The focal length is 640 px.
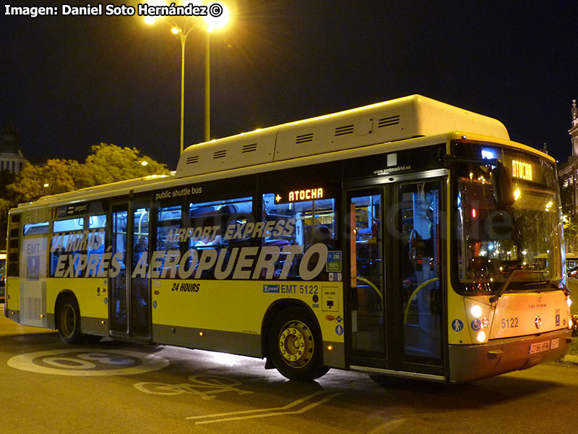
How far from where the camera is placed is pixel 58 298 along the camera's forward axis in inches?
547

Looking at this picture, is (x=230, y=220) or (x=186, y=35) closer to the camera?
(x=230, y=220)

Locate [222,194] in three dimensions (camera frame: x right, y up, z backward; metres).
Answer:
(-1.08, 0.35, -10.31)

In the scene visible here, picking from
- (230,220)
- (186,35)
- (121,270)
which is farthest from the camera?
(186,35)

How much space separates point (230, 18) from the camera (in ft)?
55.4

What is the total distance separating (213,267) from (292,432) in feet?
14.3

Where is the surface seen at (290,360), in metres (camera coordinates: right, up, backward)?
(0.02, -2.02, -9.02)

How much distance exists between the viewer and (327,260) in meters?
8.55

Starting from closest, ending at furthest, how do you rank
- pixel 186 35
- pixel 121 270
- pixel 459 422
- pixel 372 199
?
pixel 459 422 → pixel 372 199 → pixel 121 270 → pixel 186 35

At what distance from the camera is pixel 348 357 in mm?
8219

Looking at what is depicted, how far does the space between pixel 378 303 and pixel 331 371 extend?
8.26 ft

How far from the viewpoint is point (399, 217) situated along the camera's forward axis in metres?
7.80

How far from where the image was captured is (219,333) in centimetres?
1010

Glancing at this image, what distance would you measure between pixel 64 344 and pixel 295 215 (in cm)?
726

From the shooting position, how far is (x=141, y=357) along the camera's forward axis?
11742mm

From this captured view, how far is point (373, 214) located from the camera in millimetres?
8125

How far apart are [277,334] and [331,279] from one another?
4.44 feet

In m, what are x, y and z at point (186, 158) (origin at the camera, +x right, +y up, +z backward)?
(-1.87, 1.06, -11.65)

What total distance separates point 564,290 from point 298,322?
3.53 meters

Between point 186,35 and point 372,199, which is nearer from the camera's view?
point 372,199

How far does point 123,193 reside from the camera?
488 inches

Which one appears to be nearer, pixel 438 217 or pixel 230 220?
pixel 438 217

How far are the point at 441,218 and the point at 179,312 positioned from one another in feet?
17.3
